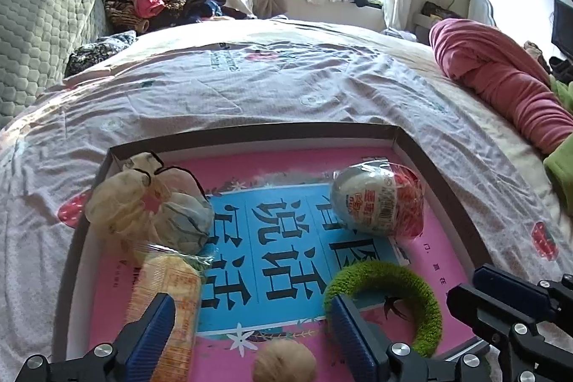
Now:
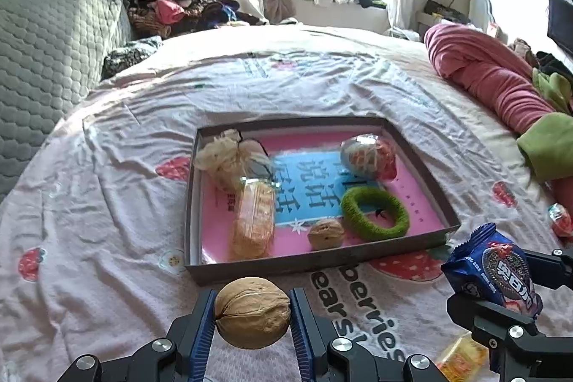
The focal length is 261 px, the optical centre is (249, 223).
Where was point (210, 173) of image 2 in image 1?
[104, 232]
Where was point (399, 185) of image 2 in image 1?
[423, 246]
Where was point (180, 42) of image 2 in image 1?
[154, 37]
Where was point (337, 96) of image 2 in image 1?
[328, 94]
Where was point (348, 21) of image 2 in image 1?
[342, 20]
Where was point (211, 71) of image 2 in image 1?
[169, 65]
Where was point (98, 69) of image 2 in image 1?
[61, 67]
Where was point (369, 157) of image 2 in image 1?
[383, 205]
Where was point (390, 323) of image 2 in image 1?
out of view
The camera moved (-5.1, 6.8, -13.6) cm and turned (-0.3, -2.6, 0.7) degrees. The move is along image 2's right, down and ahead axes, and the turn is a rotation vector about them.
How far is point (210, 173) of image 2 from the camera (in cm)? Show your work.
In image 1: (104, 232)
Lens distortion: too large to triangulate
Depth: about 31.1 cm
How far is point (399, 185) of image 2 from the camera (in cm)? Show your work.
In image 1: (423, 246)
Lens distortion: too large to triangulate
Depth: about 31.4 cm
